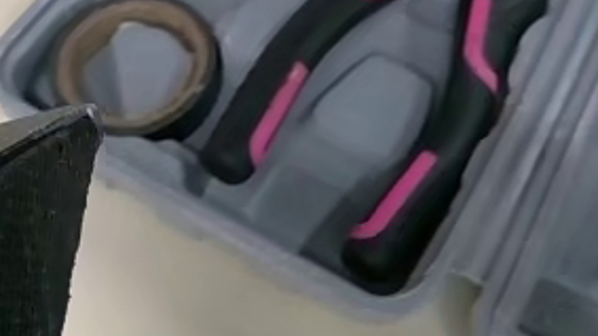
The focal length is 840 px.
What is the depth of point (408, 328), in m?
0.189
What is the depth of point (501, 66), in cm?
21.3
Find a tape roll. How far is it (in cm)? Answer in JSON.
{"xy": [89, 32], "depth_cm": 21.7}
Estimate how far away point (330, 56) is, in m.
0.223
